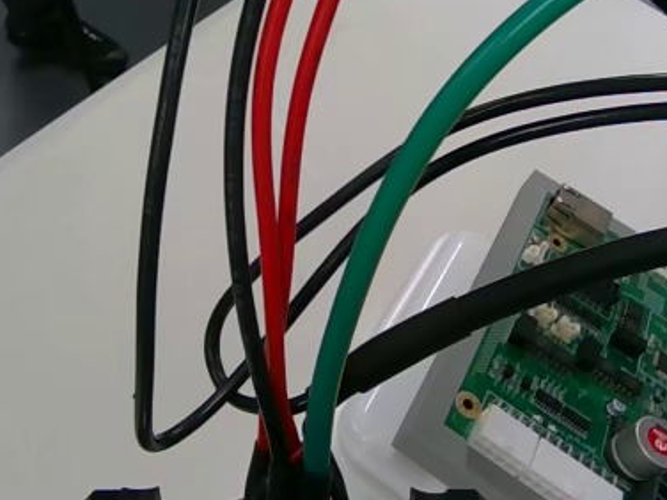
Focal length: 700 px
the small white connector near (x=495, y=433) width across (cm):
2
